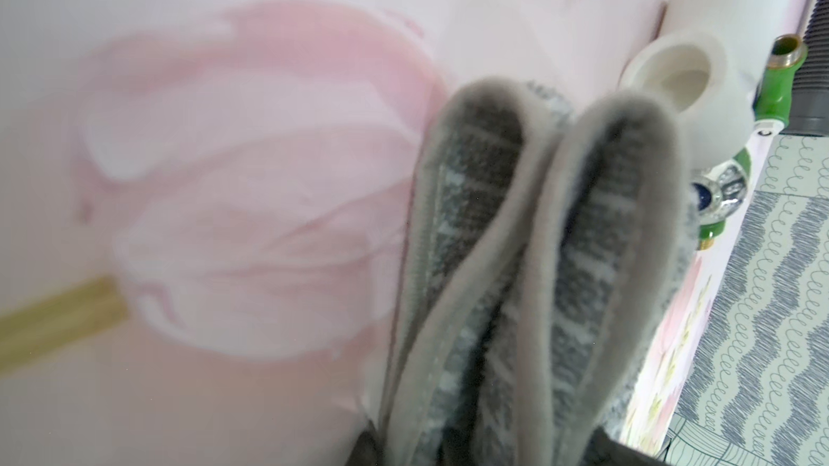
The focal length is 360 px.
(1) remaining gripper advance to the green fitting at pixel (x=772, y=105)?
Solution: 27.9cm
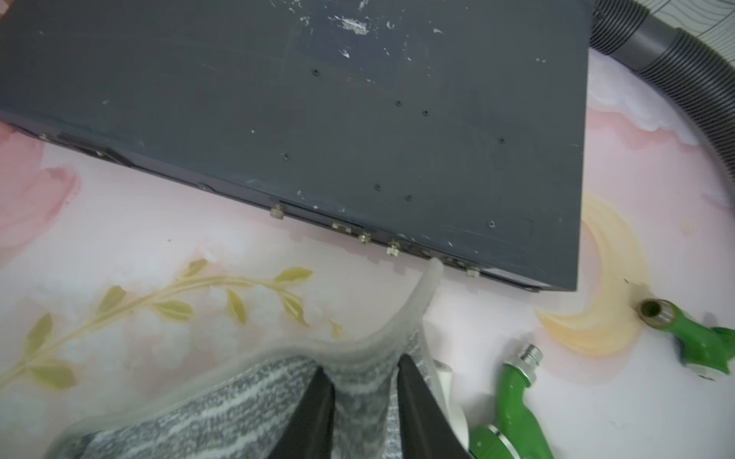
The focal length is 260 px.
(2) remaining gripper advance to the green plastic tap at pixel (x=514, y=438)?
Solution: 4.3cm
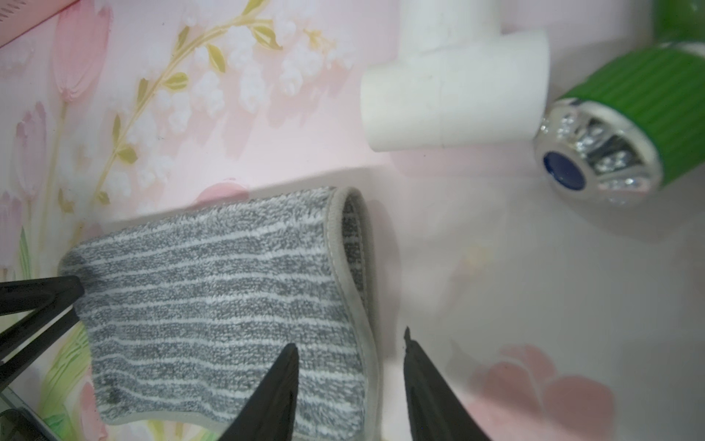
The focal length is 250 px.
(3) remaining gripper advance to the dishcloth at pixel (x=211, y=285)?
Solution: 5.7cm
